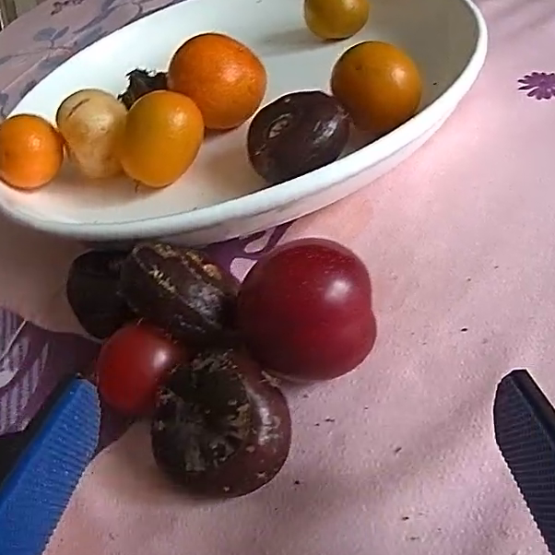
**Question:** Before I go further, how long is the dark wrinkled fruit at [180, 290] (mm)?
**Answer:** approx. 37 mm

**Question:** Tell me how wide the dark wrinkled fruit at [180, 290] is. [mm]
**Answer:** approx. 26 mm

